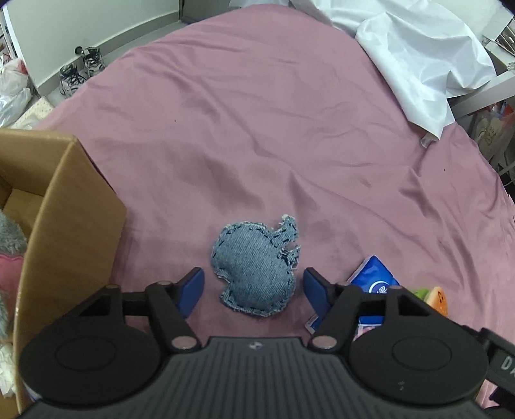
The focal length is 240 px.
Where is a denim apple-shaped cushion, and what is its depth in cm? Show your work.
Location: (254, 274)
Edge pixels: (250, 221), (265, 317)
Span in pixels = sqrt((265 - 250)^2 + (317 - 221)^2) = 97 px
True span ≈ 6.4 cm
Distance = focal length * true span / span in pixels = 240 * 6.4 / 97 = 15.8 cm
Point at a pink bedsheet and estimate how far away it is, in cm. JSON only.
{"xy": [257, 129], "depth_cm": 20.7}
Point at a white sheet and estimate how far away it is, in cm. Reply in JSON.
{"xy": [415, 55], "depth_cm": 35.3}
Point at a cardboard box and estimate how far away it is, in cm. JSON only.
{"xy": [68, 209], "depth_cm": 8.4}
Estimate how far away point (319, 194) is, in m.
0.188
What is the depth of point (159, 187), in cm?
17.4
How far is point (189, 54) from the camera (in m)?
0.238
